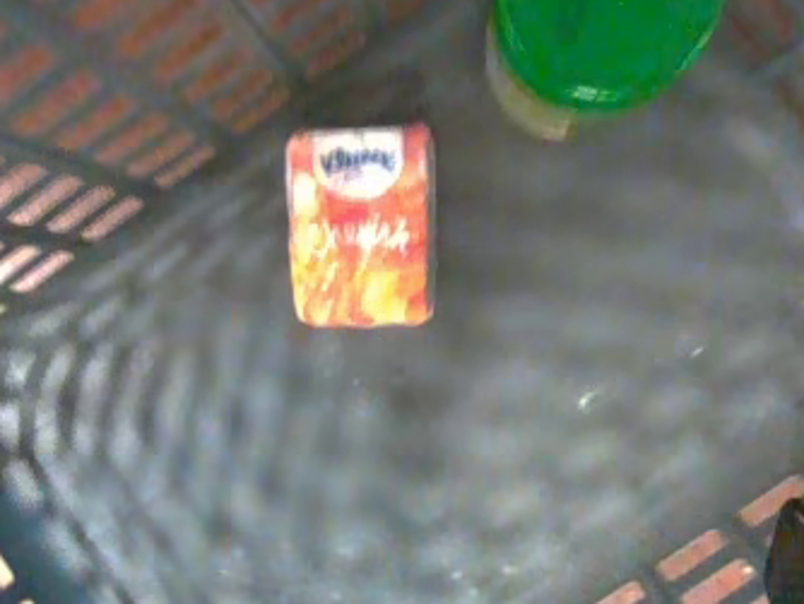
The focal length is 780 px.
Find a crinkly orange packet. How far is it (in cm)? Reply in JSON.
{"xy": [362, 172], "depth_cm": 29.6}
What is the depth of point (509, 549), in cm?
32.0
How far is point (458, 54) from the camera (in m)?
0.314
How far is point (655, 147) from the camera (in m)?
0.310
